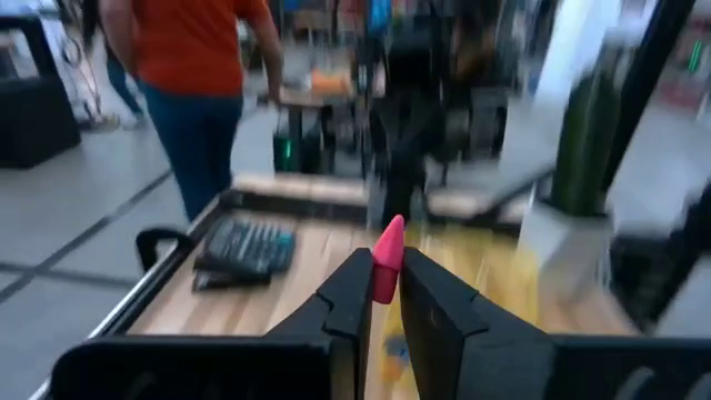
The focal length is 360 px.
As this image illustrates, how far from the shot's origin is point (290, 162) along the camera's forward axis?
84.12 inches

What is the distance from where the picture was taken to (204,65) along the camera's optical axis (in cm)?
121.1

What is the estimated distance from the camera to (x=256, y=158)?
125.96 inches

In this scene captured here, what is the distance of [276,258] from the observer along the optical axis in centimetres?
62.0

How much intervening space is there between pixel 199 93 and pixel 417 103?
109.3 centimetres

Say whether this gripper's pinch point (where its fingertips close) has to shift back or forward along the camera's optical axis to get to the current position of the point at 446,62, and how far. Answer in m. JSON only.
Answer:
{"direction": "forward", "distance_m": 0.241}

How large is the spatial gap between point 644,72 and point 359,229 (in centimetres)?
54.5

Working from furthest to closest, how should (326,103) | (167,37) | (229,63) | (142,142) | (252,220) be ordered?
(142,142) > (326,103) > (229,63) > (167,37) > (252,220)

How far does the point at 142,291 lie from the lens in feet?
1.763

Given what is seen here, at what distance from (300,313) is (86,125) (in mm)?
4393

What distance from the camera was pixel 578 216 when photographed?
0.559 meters

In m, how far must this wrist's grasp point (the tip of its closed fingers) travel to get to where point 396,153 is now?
0.287

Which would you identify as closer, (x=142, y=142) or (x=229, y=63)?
(x=229, y=63)

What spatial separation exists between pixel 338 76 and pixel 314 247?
5.230 ft

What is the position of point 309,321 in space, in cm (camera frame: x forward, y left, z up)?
(6.3, 0.8, -2.1)

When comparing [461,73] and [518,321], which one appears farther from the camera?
[461,73]

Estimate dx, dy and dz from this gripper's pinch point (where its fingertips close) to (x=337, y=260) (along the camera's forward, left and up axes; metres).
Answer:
(0.543, 0.048, -0.085)

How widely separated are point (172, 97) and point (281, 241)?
84.7 cm

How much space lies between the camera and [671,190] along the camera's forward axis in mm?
3033

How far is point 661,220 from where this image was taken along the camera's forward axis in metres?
2.612

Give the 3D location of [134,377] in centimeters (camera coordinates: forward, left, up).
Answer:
(3.5, 2.2, -1.7)

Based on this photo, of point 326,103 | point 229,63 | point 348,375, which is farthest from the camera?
point 326,103

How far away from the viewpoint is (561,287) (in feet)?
1.953

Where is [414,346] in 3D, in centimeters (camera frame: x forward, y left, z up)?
(8.9, -1.4, -3.5)

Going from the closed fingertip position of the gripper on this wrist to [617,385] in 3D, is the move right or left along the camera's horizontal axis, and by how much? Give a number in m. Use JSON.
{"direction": "right", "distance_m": 0.016}

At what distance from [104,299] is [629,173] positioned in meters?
4.108

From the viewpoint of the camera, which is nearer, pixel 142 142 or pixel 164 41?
pixel 164 41
